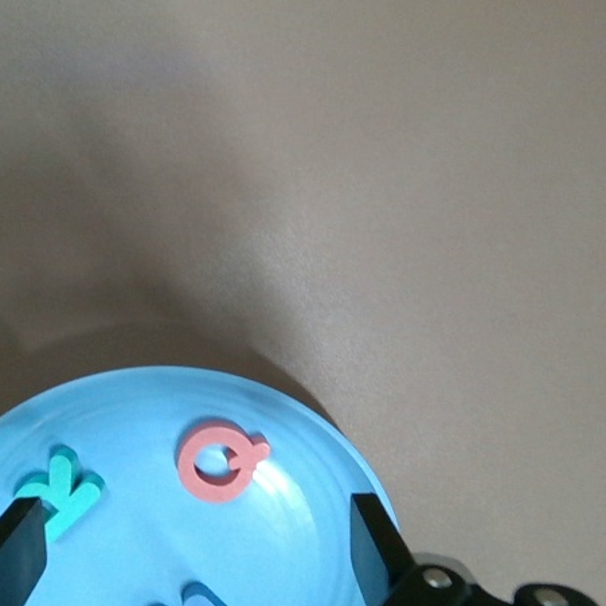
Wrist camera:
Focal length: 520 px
left/right shift for the blue plate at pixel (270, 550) (millimetres; use signs: + is left): -28
gripper advance to level with the blue plate (millimetres): 55
